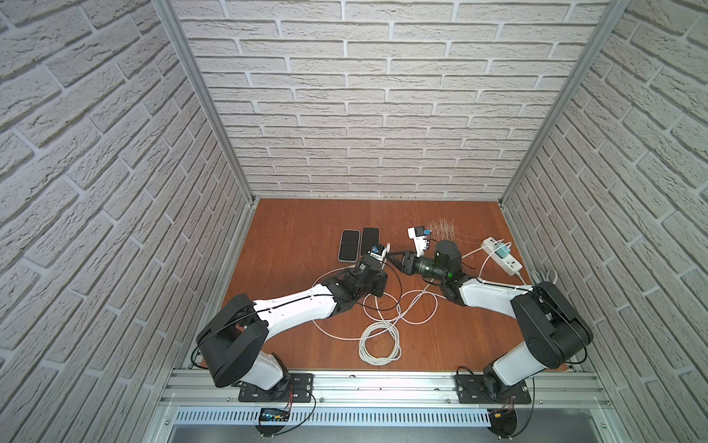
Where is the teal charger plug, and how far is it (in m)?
(502, 252), 0.975 m
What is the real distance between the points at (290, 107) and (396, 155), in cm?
44.0
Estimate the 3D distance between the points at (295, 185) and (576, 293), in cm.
112.6
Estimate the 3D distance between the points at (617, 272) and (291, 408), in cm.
94.8
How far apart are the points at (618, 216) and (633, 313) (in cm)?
24.7
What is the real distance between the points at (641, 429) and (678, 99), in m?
0.774
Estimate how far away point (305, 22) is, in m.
0.744
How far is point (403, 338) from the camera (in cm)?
84.5
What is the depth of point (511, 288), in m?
0.555
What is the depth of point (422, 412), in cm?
71.9
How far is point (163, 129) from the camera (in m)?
0.722
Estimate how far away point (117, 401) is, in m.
0.604
